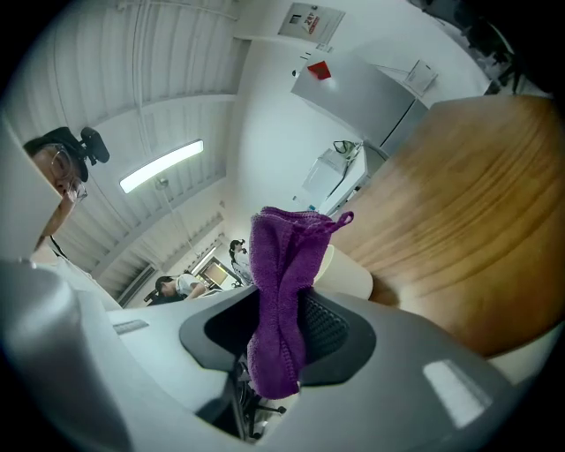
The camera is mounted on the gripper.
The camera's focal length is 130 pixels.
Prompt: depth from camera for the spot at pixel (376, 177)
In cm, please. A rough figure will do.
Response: 45 centimetres.

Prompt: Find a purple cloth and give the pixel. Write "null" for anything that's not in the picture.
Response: (281, 278)

